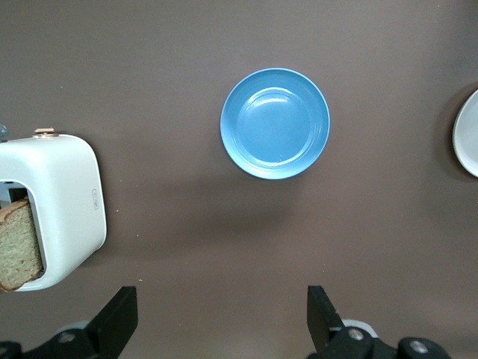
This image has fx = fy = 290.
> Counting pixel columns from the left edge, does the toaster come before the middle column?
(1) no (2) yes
2
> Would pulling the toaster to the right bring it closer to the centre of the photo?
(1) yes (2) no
1
